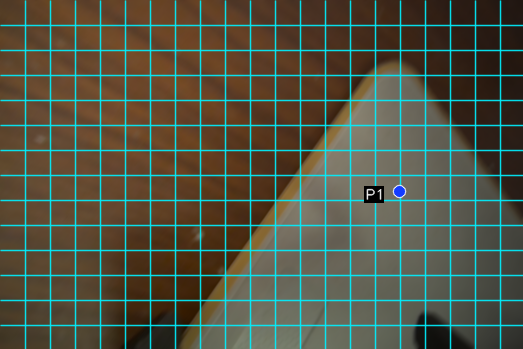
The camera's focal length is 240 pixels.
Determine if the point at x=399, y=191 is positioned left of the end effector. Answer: No.
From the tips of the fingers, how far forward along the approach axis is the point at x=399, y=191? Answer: 57 millimeters.
